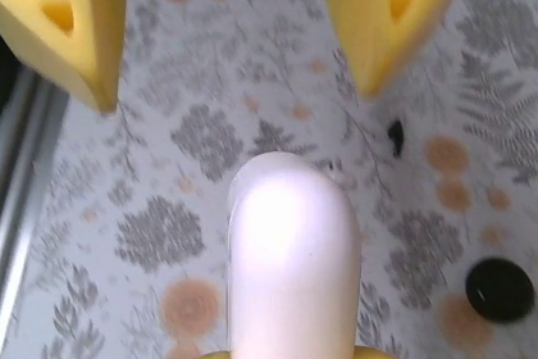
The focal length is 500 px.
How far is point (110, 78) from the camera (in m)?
0.102
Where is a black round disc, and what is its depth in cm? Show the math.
Position in the image: (498, 286)
Opposite edges: (466, 290), (533, 290)
Size in pixels = 533 − 466 = 67 px
Physical size ≈ 4.8 cm
Depth = focal length × physical size ÷ size in pixels = 500 × 4.8 ÷ 67 = 35.8 cm
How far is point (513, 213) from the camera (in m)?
0.413
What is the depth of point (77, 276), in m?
0.339
